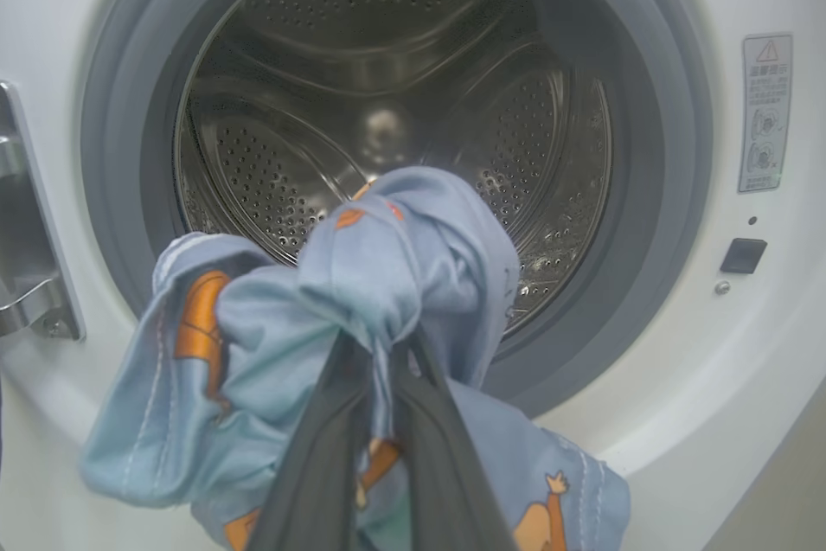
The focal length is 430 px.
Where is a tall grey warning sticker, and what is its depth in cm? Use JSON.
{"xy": [766, 112], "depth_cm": 21.2}
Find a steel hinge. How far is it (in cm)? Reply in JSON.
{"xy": [3, 212], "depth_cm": 20.3}
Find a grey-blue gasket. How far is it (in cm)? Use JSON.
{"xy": [652, 202], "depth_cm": 23.6}
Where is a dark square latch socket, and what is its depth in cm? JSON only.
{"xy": [744, 255], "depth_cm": 24.9}
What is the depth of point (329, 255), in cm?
8.7
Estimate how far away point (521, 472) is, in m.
0.107
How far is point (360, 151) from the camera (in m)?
0.545
